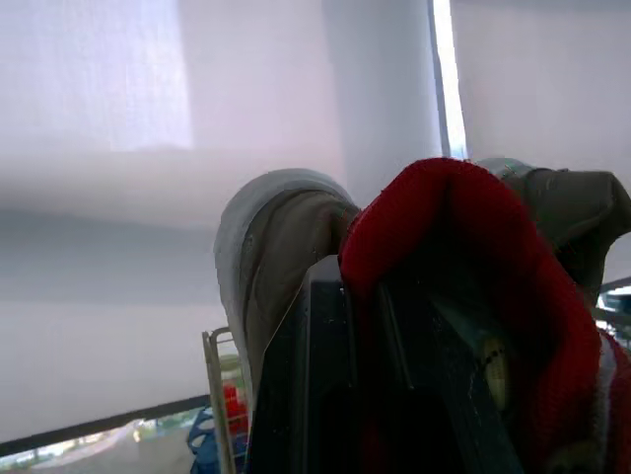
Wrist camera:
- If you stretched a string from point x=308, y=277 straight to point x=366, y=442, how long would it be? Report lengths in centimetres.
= 3.2
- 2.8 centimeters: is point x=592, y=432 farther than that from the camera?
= yes
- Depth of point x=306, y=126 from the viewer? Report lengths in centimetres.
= 68.8
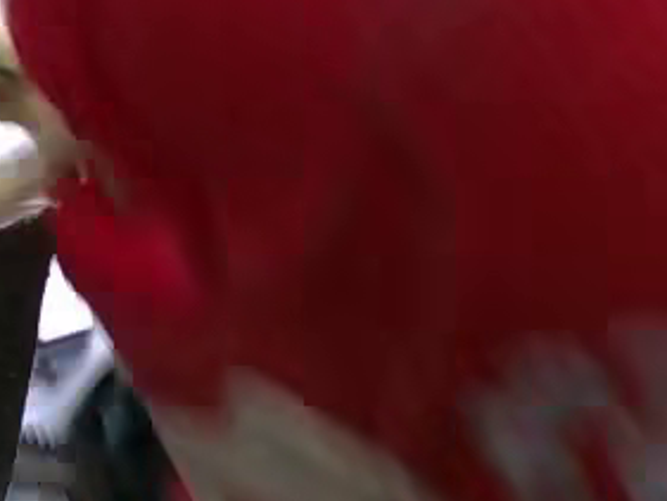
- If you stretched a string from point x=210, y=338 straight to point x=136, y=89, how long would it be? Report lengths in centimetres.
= 2.3
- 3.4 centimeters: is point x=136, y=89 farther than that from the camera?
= yes
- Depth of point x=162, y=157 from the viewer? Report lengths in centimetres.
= 7.1
